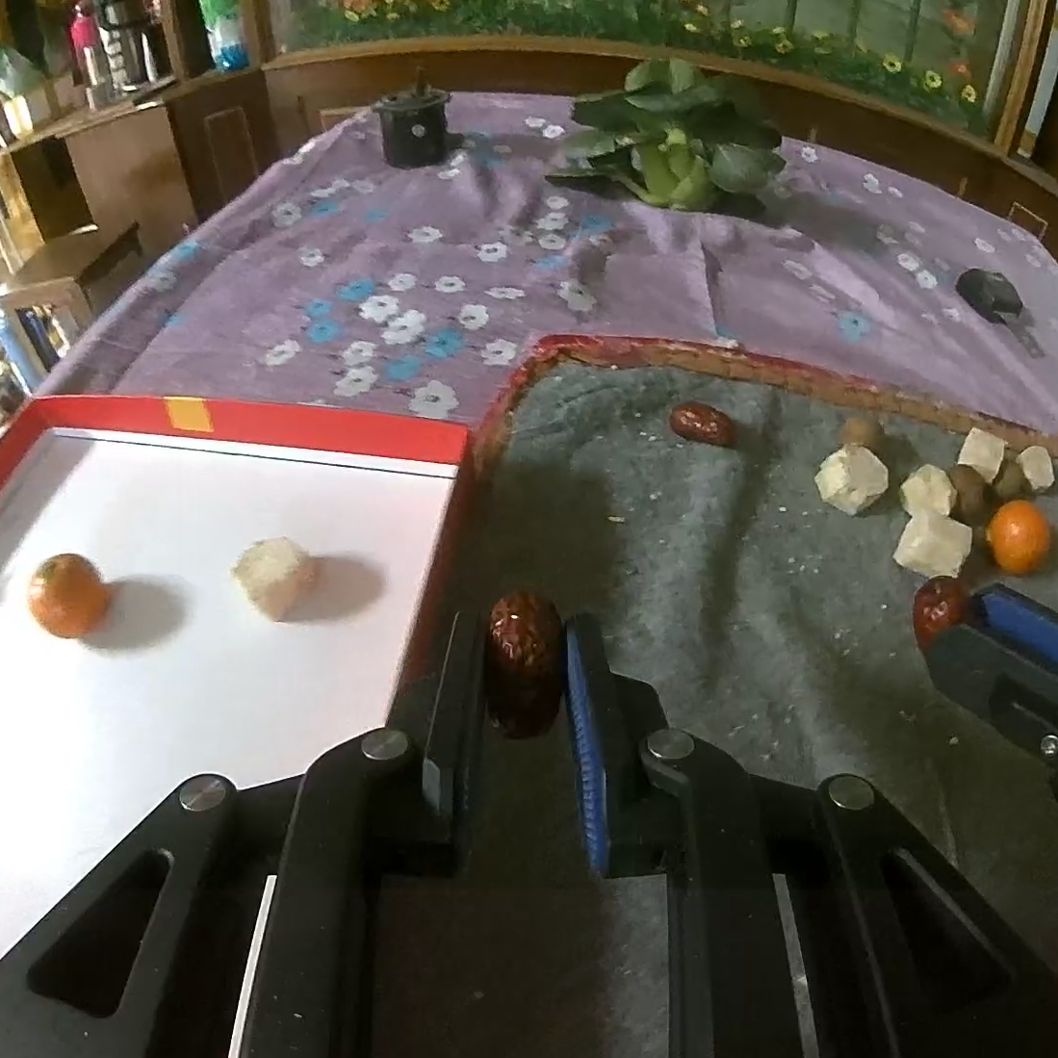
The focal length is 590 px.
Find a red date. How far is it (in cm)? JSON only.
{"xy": [525, 667], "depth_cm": 10.9}
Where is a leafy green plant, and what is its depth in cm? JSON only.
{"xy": [673, 144], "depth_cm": 36.3}
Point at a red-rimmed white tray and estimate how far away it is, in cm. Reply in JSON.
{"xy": [163, 418], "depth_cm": 24.1}
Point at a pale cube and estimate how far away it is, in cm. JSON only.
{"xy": [272, 577], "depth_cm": 18.5}
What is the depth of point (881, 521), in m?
0.229
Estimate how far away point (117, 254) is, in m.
1.045
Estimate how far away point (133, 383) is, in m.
0.290
